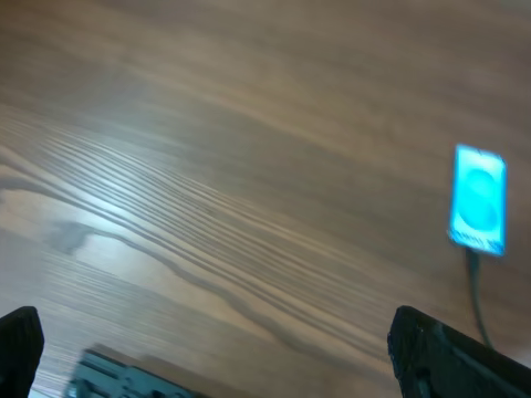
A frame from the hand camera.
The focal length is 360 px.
- grip width for the phone: 7.4 centimetres
- measured depth of the phone: 47.5 centimetres
